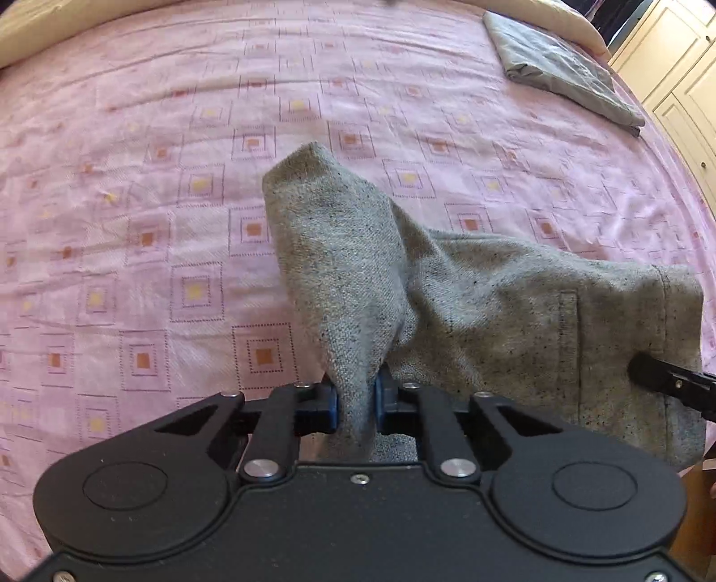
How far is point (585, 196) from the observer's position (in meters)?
0.302

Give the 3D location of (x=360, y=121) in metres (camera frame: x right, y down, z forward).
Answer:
(0.000, -0.157, 0.280)

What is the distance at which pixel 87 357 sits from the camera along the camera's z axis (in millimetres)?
173

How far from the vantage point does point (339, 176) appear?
17.4 centimetres

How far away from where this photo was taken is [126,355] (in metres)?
0.181

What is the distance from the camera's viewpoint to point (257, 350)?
0.652 feet

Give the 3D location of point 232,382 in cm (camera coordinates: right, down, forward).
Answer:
(-7.8, 5.5, 18.9)

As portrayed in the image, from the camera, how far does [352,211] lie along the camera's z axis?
16.7 cm

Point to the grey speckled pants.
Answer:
(483, 305)

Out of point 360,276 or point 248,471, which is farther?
point 360,276

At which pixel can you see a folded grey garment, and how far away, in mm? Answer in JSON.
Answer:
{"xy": [564, 75], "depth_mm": 376}

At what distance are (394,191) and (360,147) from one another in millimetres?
53

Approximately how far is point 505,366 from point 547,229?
0.181m

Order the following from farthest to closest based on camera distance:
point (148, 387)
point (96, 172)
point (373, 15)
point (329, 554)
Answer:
point (373, 15) > point (96, 172) > point (148, 387) > point (329, 554)

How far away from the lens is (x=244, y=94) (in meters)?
0.274

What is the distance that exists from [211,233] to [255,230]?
32 millimetres

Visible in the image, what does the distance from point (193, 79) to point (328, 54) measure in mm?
157

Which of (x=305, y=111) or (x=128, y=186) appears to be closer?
(x=128, y=186)

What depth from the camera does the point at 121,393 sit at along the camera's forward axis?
0.564ft
